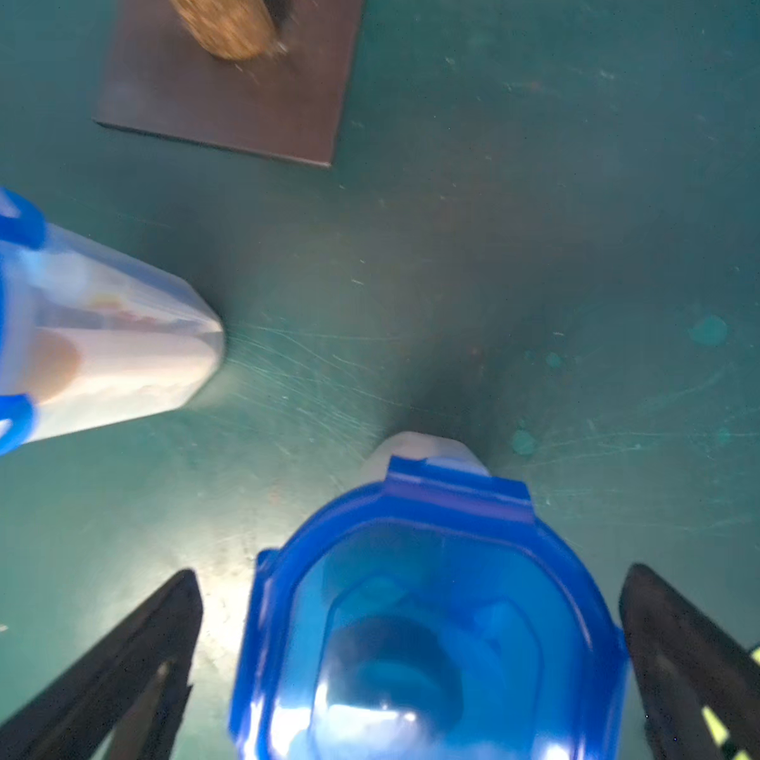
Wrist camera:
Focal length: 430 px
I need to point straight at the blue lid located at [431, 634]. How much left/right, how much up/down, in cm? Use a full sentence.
The planar move that aligns the end effector with the blue lid located at [431, 634] is 0.6 centimetres to the right and 0.2 centimetres down.

